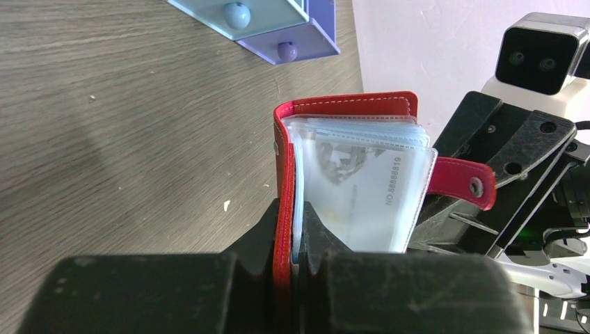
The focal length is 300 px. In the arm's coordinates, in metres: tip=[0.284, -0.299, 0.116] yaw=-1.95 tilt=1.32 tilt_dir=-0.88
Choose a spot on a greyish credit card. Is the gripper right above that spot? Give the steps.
Greyish credit card: at (362, 199)
Spot straight below the gripper: (288, 204)
Error right in the image ~ 0.001 m
Error up in the image ~ 0.003 m
Image right, in the arm's axes = (cos(yaw), sin(yaw)) = (cos(-1.95), sin(-1.95)) = (-0.370, -0.929)
Image up, in the arm's axes = (-sin(yaw), cos(yaw)) = (0.929, -0.370)
Move = error right * image right + error up * image up = 0.001 * (-0.370, -0.929) + 0.003 * (0.929, -0.370) = (0.002, -0.002) m
New position = tip + move = (0.284, -0.299) + (0.002, -0.002) = (0.286, -0.301) m
Distance to move = sqrt(0.002**2 + (-0.002)**2) = 0.003 m
Lined up (within 0.02 m)? 0.003 < 0.02, so yes
